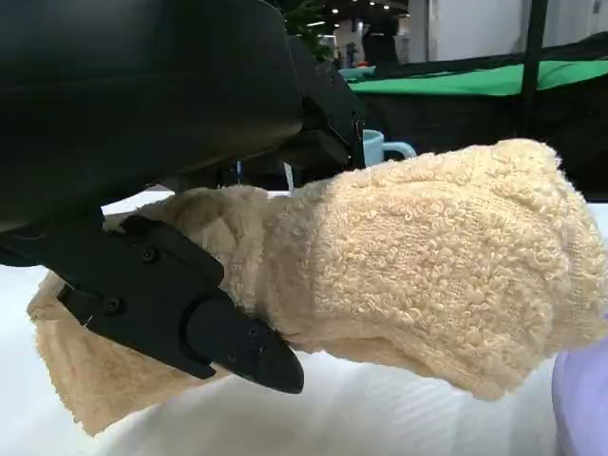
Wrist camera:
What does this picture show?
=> A black robotic gripper holds a beige cloth over a white surface, with a light blue mug and a green and black backdrop behind it.
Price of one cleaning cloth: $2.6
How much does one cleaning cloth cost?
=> $2.6
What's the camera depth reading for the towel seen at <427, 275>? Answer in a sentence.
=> The camera sees the towel seen at <427, 275> at a depth of 0.092 m.
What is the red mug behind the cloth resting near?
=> The mug behind the cloth is light blue, not red.
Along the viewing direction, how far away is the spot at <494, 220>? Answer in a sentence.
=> The estimated depth of the spot at <494, 220> from the camera is 0.088 m.
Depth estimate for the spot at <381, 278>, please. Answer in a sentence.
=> The depth of the spot at <381, 278> is 0.095 m.
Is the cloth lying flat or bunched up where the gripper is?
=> It is bunched up where the gripper is.
